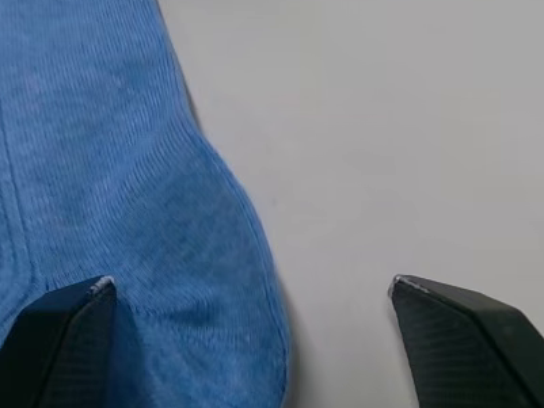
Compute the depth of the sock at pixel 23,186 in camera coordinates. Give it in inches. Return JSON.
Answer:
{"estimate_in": 4.3}
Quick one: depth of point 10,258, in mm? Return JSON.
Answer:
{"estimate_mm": 100}
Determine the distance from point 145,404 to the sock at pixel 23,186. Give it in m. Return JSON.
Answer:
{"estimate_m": 0.055}
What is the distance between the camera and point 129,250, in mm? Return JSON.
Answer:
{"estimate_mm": 105}
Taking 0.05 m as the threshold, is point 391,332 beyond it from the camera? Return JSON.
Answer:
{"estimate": true}
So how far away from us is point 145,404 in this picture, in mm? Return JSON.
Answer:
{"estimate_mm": 88}
